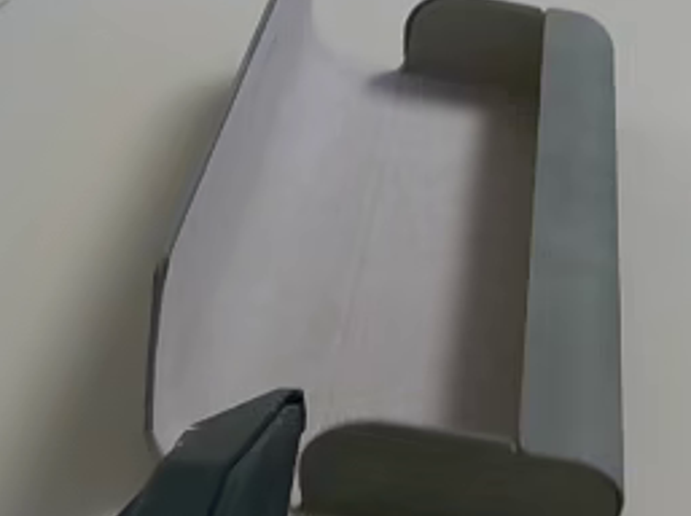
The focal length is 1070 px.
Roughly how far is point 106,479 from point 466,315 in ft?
0.277

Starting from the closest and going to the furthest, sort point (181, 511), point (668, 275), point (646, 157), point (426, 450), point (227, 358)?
point (181, 511) < point (426, 450) < point (227, 358) < point (668, 275) < point (646, 157)

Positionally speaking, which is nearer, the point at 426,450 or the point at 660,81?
the point at 426,450

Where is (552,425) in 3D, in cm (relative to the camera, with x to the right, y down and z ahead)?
(3.6, 2.9, 18.1)

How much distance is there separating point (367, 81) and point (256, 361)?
10.8 cm

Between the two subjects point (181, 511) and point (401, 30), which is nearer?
point (181, 511)

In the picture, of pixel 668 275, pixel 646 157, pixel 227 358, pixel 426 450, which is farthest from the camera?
pixel 646 157

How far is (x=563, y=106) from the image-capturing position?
254 mm

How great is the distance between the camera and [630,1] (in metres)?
0.356

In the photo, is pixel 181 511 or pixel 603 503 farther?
pixel 603 503

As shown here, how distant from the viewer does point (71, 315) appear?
23.3 centimetres

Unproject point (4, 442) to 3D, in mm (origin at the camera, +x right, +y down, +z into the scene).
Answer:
(-64, 35, 208)

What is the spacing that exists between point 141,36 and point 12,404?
134 millimetres

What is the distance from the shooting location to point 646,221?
0.272 m

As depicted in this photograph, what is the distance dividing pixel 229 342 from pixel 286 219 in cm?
4.2

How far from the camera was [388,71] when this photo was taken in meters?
0.307

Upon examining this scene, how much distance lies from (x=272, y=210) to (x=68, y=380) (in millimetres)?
66

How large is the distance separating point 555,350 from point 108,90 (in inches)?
6.01

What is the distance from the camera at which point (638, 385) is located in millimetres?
229

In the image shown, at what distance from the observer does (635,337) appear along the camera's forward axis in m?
0.240

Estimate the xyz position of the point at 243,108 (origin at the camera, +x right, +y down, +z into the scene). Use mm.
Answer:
(-18, -27, 209)

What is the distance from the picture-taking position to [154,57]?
0.307 m

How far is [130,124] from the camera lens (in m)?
0.284
